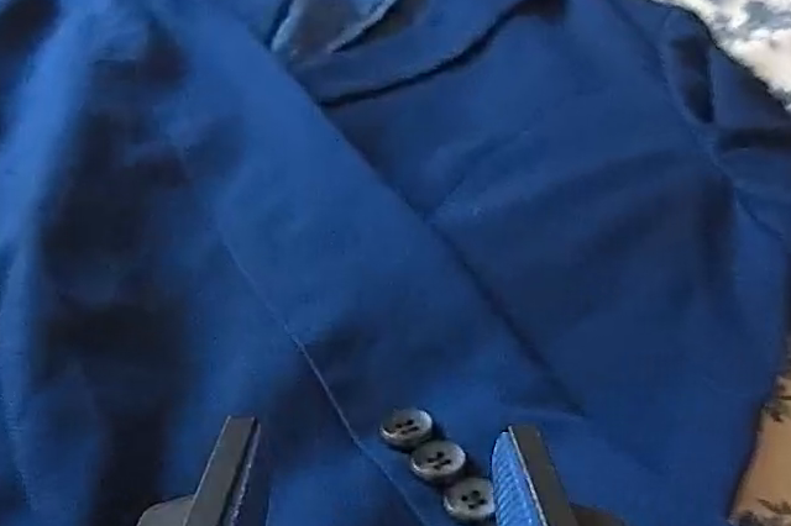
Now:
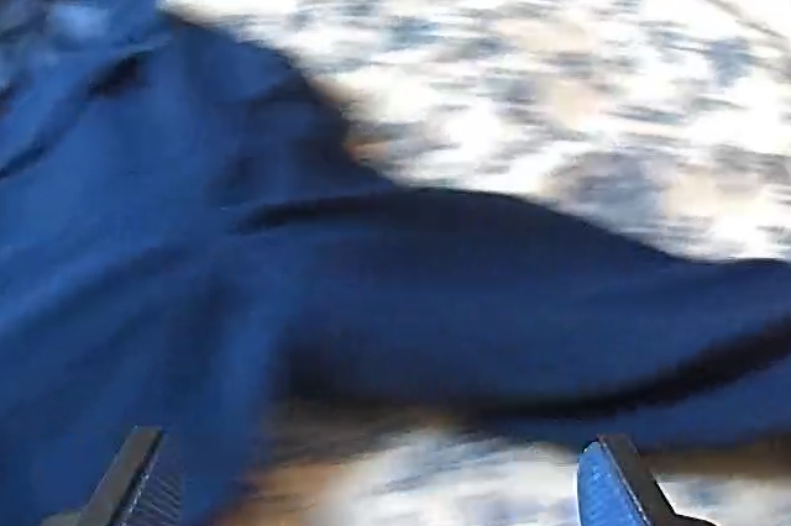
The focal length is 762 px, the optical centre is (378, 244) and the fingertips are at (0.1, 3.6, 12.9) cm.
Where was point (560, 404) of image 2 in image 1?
out of view
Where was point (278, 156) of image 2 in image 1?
[729, 88]
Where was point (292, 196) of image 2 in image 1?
[762, 123]
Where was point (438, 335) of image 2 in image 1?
out of view
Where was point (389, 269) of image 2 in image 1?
out of view
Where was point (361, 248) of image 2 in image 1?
out of view
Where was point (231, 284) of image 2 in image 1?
[738, 188]
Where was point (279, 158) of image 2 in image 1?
[731, 90]
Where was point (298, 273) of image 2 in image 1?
out of view
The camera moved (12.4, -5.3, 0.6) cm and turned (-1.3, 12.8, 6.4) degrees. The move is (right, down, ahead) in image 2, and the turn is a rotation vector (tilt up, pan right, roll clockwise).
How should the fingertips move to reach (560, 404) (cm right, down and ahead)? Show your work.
In image 1: out of view, so can't triangulate
Estimated depth ≈ 26.7 cm
Right of the camera ≈ 6.6 cm
Down from the camera ≈ 5.8 cm
Offset = (right, down, depth) - fingertips = (6.6, 5.8, 26.7) - (0.1, 3.6, 12.9) = (6.5, 2.2, 13.8) cm
Between the fingers? no
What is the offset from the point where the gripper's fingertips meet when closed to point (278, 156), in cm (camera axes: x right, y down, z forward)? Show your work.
In image 1: (729, 88)
Lens distortion: too large to triangulate
Estimated depth ≈ 34.5 cm
Right of the camera = (x - centre x) · depth / focal length = (278 - 378) · 34.5 / 762 = -4.5 cm
Down from the camera = (y - centre y) · depth / focal length = (156 - 244) · 34.5 / 762 = -4.0 cm
Offset = (right, down, depth) - fingertips = (-4.5, -4.0, 34.5) - (0.1, 3.6, 12.9) = (-4.6, -7.6, 21.6) cm
Between the fingers? no
